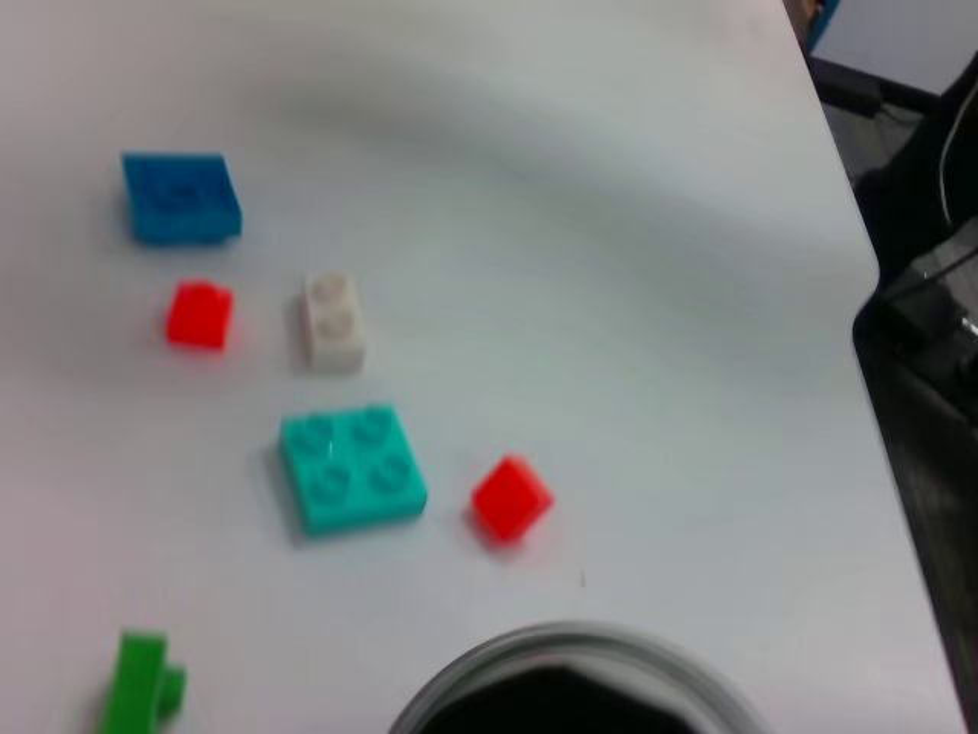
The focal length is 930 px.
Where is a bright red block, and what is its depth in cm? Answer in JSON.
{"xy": [511, 497], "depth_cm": 24.3}
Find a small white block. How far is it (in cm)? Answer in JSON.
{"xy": [333, 320], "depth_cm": 27.3}
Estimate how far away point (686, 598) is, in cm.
24.9
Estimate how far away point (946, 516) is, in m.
1.27
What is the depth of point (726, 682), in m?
0.23
